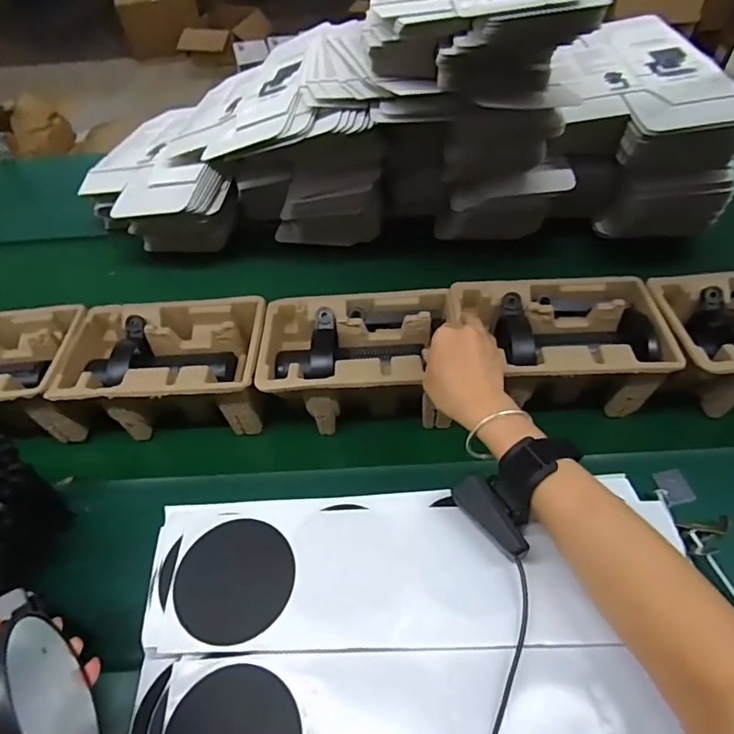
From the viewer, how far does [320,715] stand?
13.87 inches

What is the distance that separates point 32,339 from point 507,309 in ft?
1.850

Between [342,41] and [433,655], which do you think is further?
[342,41]

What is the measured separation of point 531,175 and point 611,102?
0.485ft

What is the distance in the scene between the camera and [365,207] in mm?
783

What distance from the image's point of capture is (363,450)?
650mm

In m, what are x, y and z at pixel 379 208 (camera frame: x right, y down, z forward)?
(0.021, -0.258, 0.821)

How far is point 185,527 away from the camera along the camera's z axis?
0.435 metres

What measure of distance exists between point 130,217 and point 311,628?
72.5 centimetres

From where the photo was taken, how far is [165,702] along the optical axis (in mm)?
361

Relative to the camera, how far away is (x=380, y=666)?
0.369 m

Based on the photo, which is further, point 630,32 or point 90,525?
point 630,32

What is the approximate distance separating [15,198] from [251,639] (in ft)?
4.157

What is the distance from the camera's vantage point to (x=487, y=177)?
77.1 centimetres

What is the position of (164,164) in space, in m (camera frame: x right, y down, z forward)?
(-0.352, -0.351, 0.875)

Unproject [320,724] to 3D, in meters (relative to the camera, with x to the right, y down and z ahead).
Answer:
(-0.033, 0.248, 0.349)

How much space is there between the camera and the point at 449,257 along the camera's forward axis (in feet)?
2.849

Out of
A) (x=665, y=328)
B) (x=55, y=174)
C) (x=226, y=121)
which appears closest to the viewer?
(x=665, y=328)

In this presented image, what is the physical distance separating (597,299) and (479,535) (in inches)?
13.34

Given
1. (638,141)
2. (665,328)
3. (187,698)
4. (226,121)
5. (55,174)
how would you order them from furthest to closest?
(55,174)
(226,121)
(638,141)
(665,328)
(187,698)

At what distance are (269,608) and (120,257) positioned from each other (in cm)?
69.4

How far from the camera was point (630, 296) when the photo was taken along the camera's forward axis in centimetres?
58.5

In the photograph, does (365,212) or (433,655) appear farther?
(365,212)
